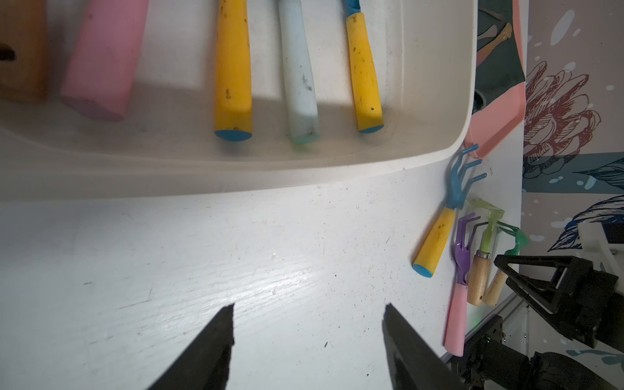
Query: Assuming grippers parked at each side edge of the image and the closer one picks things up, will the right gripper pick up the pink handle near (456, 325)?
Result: Yes
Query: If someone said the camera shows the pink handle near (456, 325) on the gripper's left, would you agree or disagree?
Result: Disagree
